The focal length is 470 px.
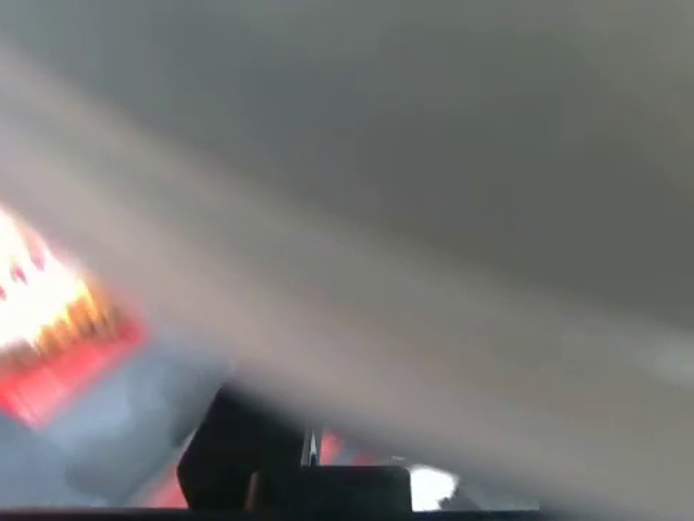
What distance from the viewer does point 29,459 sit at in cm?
23.0

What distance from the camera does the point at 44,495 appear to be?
0.224m

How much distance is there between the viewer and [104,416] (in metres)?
0.245

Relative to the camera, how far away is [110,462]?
0.768 ft

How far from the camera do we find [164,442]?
9.59 inches

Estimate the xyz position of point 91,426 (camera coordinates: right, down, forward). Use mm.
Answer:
(-127, 82, 241)

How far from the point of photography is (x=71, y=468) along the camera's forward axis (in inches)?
9.08

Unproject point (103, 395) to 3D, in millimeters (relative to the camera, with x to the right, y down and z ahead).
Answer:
(-125, 70, 250)

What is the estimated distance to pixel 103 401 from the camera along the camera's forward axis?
24.9 cm

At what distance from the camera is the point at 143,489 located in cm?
23.2

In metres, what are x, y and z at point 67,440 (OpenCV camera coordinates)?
(-0.136, 0.088, 0.236)

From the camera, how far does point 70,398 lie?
24.6 centimetres
